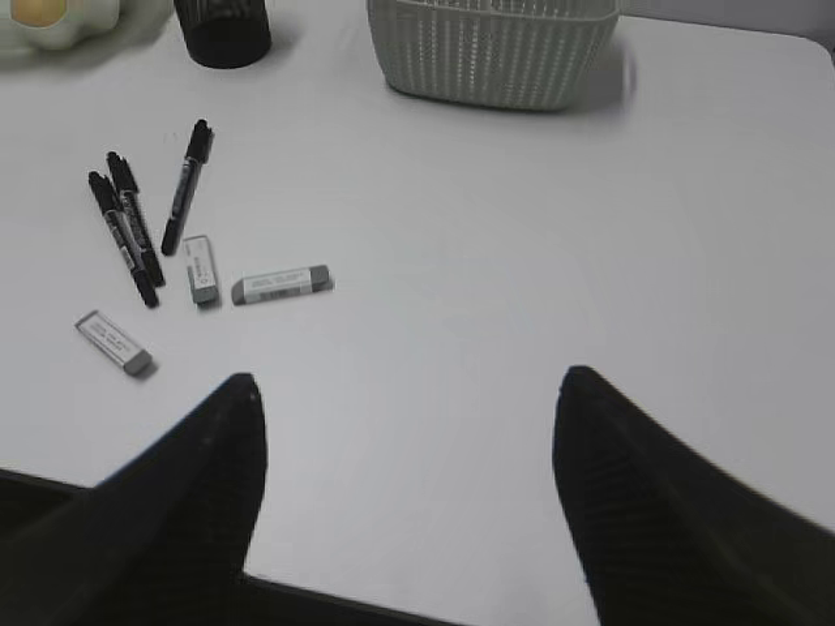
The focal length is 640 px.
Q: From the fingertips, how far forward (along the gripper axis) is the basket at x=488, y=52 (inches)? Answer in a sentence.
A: In the pointing direction, the distance still to close between the jaws and the basket at x=488, y=52 is 16.7 in.
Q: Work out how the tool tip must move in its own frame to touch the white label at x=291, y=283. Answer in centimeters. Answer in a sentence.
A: Using the gripper's own axes, the move from the fingertips to the white label at x=291, y=283 is 7.3 cm left, 9.3 cm down and 27.5 cm forward.
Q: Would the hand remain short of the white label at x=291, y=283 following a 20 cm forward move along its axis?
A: Yes
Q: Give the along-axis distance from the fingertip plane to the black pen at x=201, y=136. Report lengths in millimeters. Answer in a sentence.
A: To be level with the black pen at x=201, y=136, the gripper must still advance 407 mm.
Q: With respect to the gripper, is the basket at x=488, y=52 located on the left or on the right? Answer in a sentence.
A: Measured against the claw, the basket at x=488, y=52 lies right.
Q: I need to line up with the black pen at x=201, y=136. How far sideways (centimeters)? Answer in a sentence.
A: Laterally, the black pen at x=201, y=136 lies away from the gripper tips by 15.7 cm left.
